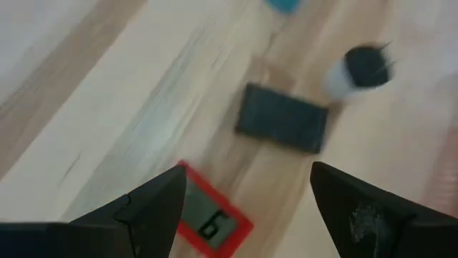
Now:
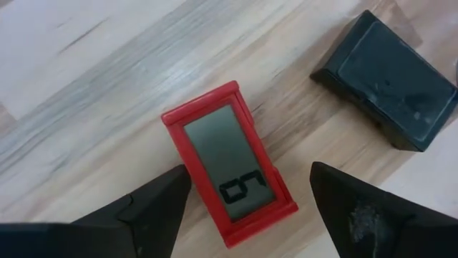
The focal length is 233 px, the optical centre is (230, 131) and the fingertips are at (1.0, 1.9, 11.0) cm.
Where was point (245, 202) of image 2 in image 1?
[220, 235]
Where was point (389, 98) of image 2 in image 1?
[285, 130]
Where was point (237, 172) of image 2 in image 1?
[207, 214]
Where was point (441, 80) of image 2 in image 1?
[310, 107]
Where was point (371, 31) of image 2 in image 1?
[255, 94]
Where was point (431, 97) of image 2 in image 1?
[309, 119]
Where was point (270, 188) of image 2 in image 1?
[232, 218]
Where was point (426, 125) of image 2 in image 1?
[314, 136]
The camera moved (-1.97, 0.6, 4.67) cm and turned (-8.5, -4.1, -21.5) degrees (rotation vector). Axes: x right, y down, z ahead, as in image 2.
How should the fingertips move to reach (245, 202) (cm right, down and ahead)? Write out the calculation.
Match in image 1: (220, 235)
Lens distortion: small
Corrected for the turn = (220, 235) rotated by (8.5, 4.1, 21.5) degrees = (207, 189)
Shift in x = 207 − 245 = -38 px
Pixels from centre = 207 − 230 = -23 px
Depth = (focal length × move right − pixels from centre × move ahead) ÷ shift = (233 × (-1.97) − (-23) × 4.67) ÷ (-38) = (-459.01 − (-107.41)) ÷ (-38) = -351.6 ÷ (-38) = 9.3 cm
Right of the camera = (x − centre x) × depth ÷ focal length = (245 − 230) × 9.3 ÷ 233 = 0.6 cm
Down from the camera = (y − centre y) × depth ÷ focal length = (202 − 131) × 9.3 ÷ 233 = 2.8 cm
From the fingertips = (right, down, depth) − fingertips = (0.6, 2.8, 9.3) − (1.0, 1.9, 11.0) = (-0.4, 0.9, -1.7) cm
Between the fingers? yes
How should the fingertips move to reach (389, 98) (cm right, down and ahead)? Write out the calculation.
Match in image 1: (285, 130)
Lens distortion: small
Corrected for the turn = (285, 130) rotated by (8.5, 4.1, 21.5) degrees = (306, 120)
Shift in x = 306 − 389 = -83 px
Pixels from centre = 306 − 230 = 76 px
Depth = (focal length × move right − pixels from centre × move ahead) ÷ shift = (233 × (-1.97) − 76 × 4.67) ÷ (-83) = (-459.01 − 354.92) ÷ (-83) = -813.93 ÷ (-83) = 9.8 cm
Right of the camera = (x − centre x) × depth ÷ focal length = (389 − 230) × 9.8 ÷ 233 = 6.7 cm
Down from the camera = (y − centre y) × depth ÷ focal length = (98 − 131) × 9.8 ÷ 233 = -1.4 cm
From the fingertips = (right, down, depth) − fingertips = (6.7, -1.4, 9.8) − (1.0, 1.9, 11.0) = (5.7, -3.3, -1.2) cm
Between the fingers? no
